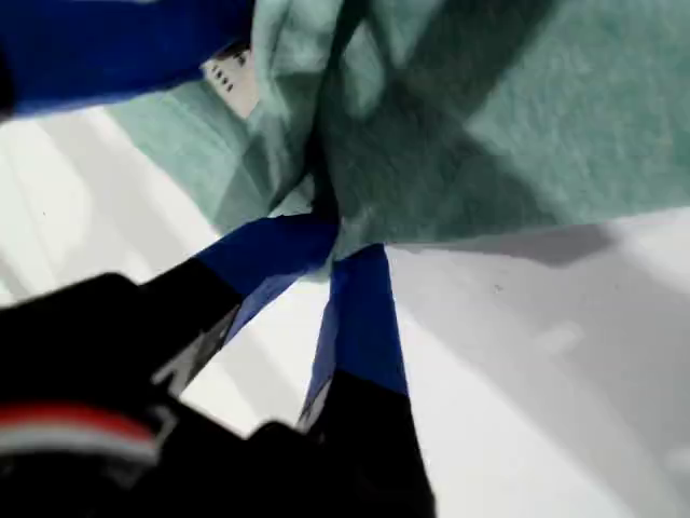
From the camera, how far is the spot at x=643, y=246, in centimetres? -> About 11.0cm.
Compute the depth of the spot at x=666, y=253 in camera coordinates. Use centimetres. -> About 10.8cm.
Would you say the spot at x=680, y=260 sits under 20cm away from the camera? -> Yes.
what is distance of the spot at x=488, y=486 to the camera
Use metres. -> About 0.174m.
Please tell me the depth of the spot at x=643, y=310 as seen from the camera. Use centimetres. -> About 11.6cm.
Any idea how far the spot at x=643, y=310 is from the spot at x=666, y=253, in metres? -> About 0.015m.
